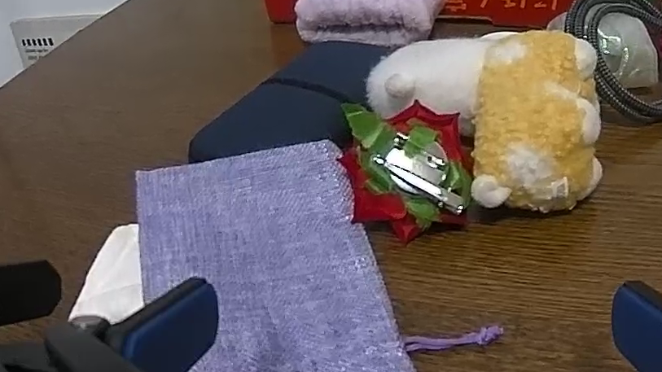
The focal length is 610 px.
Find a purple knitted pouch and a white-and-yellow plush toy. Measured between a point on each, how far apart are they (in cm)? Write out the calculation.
Purple knitted pouch: at (309, 357), depth ≈ 20.4 cm
White-and-yellow plush toy: at (535, 107), depth ≈ 25.4 cm
Offset across the image ≈ 12.7 cm
Depth offset = 25.4 - 20.4 = 5.0 cm
Total distance = sqrt(offset across the image^2 + depth offset^2) = sqrt(12.7^2 + 5.0^2) = 13.6 cm
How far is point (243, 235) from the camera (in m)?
0.25
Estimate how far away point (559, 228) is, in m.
0.27
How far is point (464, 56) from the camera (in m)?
0.30
